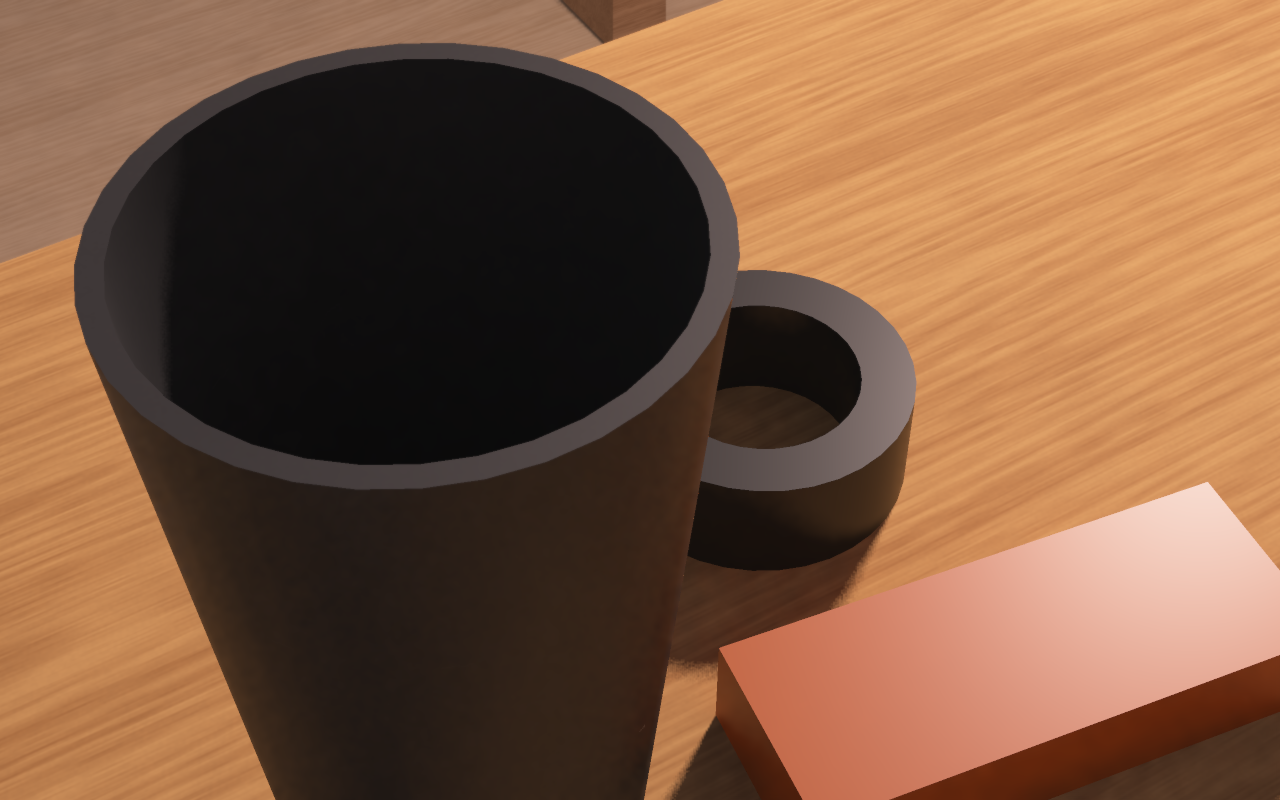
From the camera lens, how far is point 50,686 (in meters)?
0.307

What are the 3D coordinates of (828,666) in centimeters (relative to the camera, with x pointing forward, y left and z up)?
(29.0, -2.7, -3.8)

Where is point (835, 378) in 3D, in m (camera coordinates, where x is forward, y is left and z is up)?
(0.340, -0.032, 0.004)

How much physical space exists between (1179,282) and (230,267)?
0.195m

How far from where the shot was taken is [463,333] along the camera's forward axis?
0.260 metres

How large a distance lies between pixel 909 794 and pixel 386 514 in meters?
0.112

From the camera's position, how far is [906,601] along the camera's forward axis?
0.978 feet

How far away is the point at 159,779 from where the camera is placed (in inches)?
11.66

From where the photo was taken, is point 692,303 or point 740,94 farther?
point 740,94

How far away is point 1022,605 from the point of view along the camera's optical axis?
11.72 inches

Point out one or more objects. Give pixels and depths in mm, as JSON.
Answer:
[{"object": "cup", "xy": [422, 336], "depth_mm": 260}]

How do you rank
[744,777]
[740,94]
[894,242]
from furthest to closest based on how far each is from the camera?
[740,94], [894,242], [744,777]

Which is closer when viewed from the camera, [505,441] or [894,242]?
[505,441]

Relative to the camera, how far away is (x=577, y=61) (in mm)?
414

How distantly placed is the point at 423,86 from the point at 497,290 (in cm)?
3.0

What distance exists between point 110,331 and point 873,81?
0.237 m

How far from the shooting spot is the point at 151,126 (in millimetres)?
1701

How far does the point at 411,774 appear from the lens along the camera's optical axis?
0.231 metres
